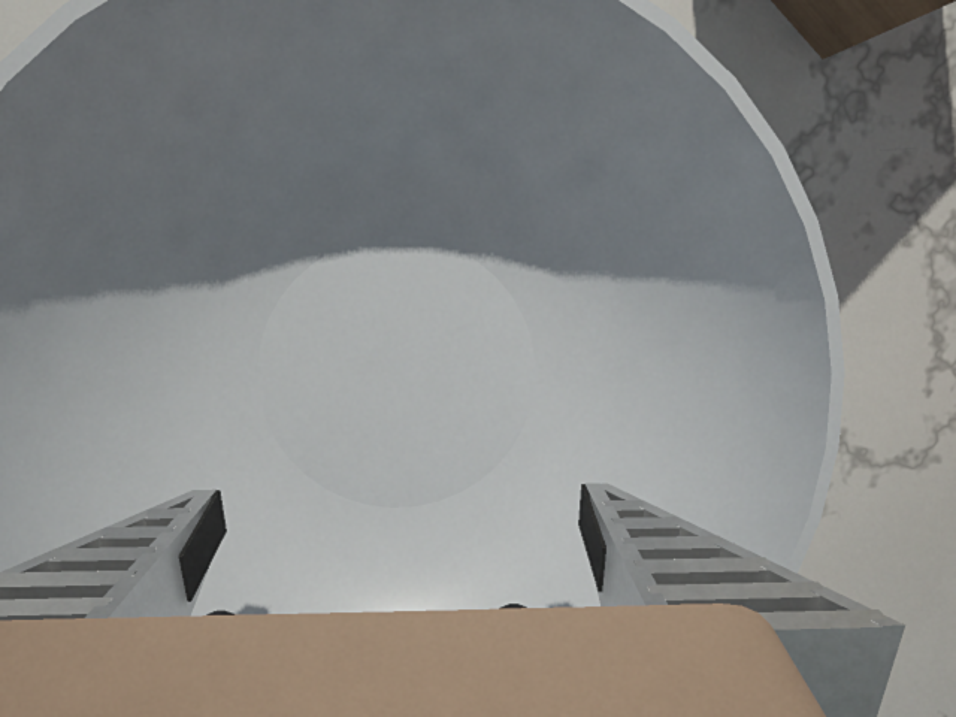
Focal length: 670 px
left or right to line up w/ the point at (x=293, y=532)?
left
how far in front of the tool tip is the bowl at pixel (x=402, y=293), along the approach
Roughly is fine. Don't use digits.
sixty-four millimetres
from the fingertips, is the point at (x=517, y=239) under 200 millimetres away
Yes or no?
yes
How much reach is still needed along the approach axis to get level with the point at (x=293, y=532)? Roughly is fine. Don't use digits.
forty-five millimetres
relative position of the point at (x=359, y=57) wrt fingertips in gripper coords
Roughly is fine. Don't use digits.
left ten millimetres, then up eighty-five millimetres, then forward fifty-two millimetres
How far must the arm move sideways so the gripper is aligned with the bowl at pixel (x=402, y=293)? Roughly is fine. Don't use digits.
left three millimetres
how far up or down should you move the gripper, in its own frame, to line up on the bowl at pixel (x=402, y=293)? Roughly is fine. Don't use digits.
up twenty-six millimetres
